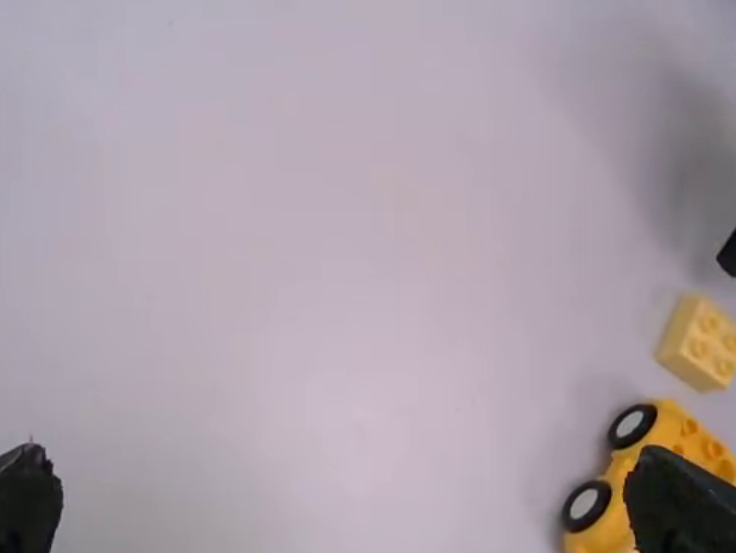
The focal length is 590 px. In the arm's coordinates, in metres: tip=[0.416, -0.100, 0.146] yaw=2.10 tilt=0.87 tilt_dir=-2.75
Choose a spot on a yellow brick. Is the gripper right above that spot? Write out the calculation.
Yellow brick: pixel (702, 347)
Spot straight below the gripper: (274, 501)
Offset right in the image ≈ 0.221 m
Offset up in the image ≈ 0.075 m
Image right, in the arm's axes = (cos(yaw), sin(yaw)) = (cos(2.10), sin(2.10)) = (-0.505, 0.863)
Image up, in the arm's axes = (-sin(yaw), cos(yaw)) = (-0.863, -0.505)
Move = offset right * image right + offset up * image up = 0.221 * (-0.505, 0.863) + 0.075 * (-0.863, -0.505) = (-0.176, 0.153) m
New position = tip + move = (0.416, -0.100) + (-0.176, 0.153) = (0.240, 0.053) m
Length of the move = sqrt((-0.176)^2 + 0.153^2) = 0.233 m
Lined up (within 0.02 m)? 0.233 >= 0.02, so no
